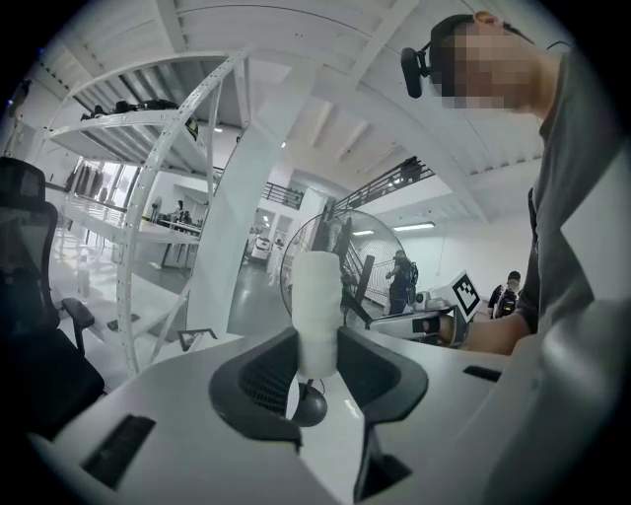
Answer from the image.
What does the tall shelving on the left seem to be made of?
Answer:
Metal
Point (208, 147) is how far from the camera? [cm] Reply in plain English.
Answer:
Looks like 53.6 cm.
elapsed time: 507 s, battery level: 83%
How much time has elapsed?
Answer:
507 s
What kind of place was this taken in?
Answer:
A large indoor workshop or lab
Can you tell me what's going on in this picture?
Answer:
A gripper holds a white cylindrical object over a pale surface while a person wearing a headset stands on the right in a large indoor space.
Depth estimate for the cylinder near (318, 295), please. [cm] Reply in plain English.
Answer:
The cylinder near (318, 295) sits about 10.2 cm away.
